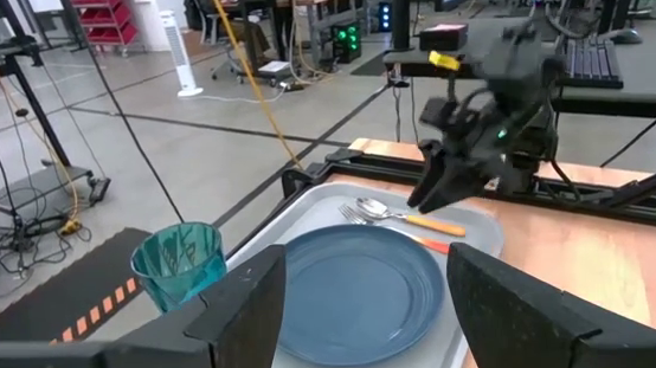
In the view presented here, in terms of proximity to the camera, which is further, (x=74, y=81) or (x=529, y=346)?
(x=74, y=81)

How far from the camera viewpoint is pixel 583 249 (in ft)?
1.812

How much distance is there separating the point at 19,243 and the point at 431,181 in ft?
8.561

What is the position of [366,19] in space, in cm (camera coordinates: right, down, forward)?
(59.4, -253.7, 595.9)

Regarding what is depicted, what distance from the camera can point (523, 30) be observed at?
1.443ft

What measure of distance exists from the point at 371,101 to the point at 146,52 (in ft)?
14.705

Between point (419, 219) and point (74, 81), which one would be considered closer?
point (419, 219)

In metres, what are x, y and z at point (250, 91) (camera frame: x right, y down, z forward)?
(-0.907, -1.078, 4.534)

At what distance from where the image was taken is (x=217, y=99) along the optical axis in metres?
4.391

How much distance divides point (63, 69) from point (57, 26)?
0.775 meters

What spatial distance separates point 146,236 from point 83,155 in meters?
1.644

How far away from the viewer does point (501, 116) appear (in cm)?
46.1

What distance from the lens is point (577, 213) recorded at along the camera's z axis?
0.623 metres

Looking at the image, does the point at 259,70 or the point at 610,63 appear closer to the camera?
the point at 610,63

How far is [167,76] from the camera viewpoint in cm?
540.4

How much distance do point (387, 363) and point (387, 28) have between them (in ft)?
20.832

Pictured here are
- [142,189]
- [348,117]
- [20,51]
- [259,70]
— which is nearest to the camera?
[20,51]

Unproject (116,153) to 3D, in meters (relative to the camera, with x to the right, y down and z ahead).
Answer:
(-1.841, -0.266, 3.362)

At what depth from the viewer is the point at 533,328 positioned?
66 mm

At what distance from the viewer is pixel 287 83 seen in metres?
4.545

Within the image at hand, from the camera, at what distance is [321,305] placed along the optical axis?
0.514 metres

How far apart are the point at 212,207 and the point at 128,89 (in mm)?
3647

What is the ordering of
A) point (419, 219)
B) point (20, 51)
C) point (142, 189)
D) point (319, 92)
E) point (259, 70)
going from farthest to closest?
point (259, 70) → point (319, 92) → point (142, 189) → point (20, 51) → point (419, 219)
